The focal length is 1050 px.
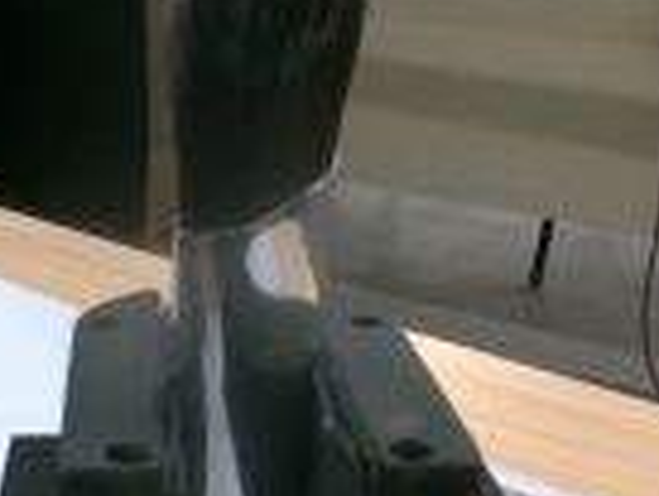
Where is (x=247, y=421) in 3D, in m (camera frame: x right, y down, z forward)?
(-0.007, 0.014, 0.084)

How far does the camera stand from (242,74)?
7.6 centimetres

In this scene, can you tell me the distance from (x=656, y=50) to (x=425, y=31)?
307 mm

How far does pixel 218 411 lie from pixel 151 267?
1.727 ft

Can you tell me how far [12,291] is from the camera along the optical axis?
524 millimetres

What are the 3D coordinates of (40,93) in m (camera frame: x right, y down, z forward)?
(-0.379, -0.203, 1.340)

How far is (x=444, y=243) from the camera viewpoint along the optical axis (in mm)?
2142

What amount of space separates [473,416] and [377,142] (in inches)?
47.98

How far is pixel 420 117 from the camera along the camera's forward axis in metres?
1.619

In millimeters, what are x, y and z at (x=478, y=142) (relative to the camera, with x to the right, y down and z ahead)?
(206, -151, 1590)

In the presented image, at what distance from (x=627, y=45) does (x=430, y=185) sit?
35.2 centimetres

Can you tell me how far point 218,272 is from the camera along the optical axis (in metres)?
0.080

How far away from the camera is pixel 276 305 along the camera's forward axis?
81mm

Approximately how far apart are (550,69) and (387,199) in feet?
2.812

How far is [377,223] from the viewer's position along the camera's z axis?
2219 millimetres

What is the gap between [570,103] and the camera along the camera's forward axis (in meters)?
1.505

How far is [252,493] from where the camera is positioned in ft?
0.290
